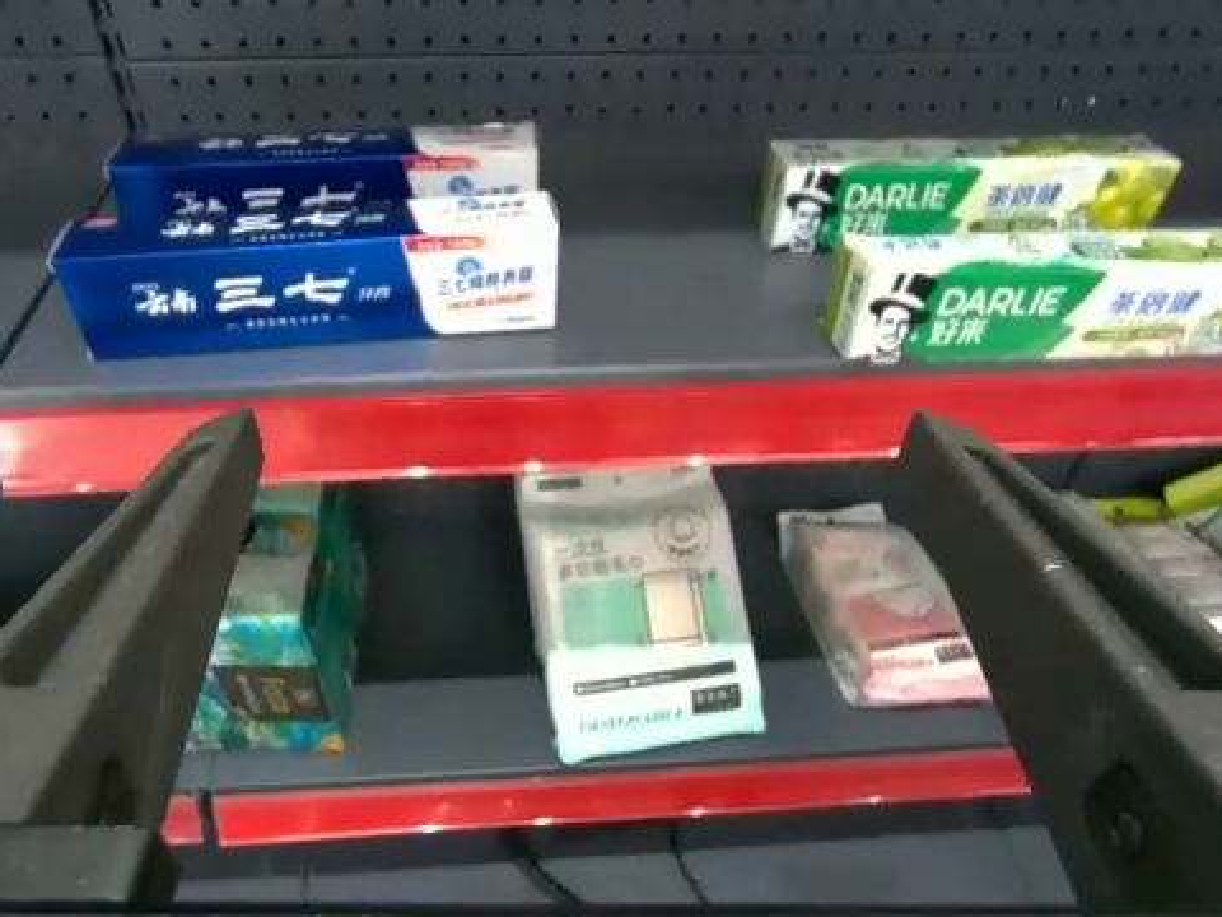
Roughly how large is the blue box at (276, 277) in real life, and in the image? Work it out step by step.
Real size: about 22.7 cm
Edge pixels: (63, 290), (556, 261)
Size in the image = sqrt((556 - 63)^2 + (290 - 261)^2) = 494 px
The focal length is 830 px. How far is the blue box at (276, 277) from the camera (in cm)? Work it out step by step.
Distance from the camera = focal length * real size / size in the image = 830 * 22.7 / 494 = 38.1 cm
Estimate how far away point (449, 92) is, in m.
0.577
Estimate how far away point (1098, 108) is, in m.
0.621
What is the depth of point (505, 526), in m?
0.865
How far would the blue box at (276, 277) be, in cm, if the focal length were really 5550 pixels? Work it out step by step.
Distance from the camera = focal length * real size / size in the image = 5550 * 22.7 / 494 = 255.0 cm
